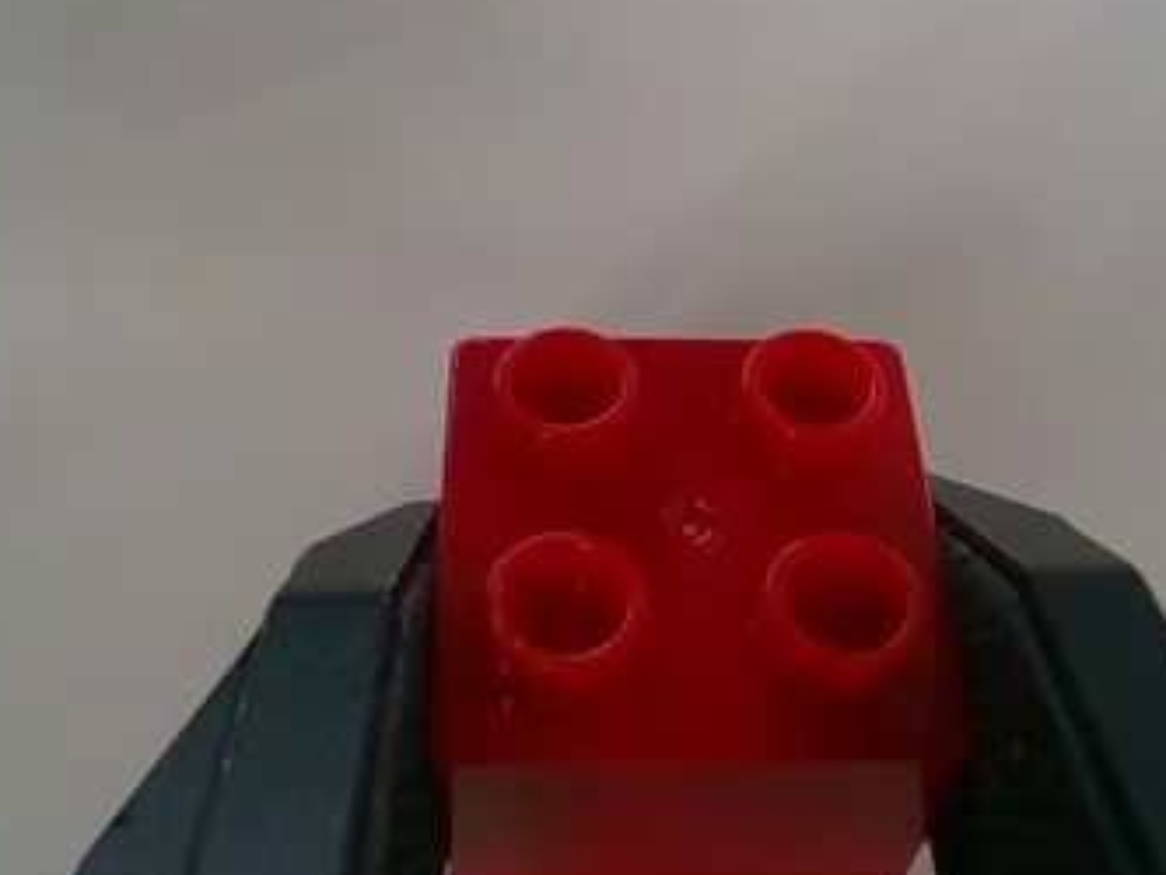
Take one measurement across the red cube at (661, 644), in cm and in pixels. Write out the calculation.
Physical size ≈ 2.9 cm
Opposite edges: (435, 644), (943, 644)
Apparent size = 943 - 435 = 508 px
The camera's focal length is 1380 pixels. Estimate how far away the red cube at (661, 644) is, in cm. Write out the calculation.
Depth = focal length * physical size / apparent size = 1380 * 2.9 / 508 = 7.9 cm
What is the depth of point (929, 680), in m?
0.08
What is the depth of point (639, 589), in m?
0.08
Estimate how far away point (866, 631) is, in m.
0.08
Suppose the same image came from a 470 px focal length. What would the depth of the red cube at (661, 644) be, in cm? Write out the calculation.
Depth = focal length * physical size / apparent size = 470 * 2.9 / 508 = 2.7 cm
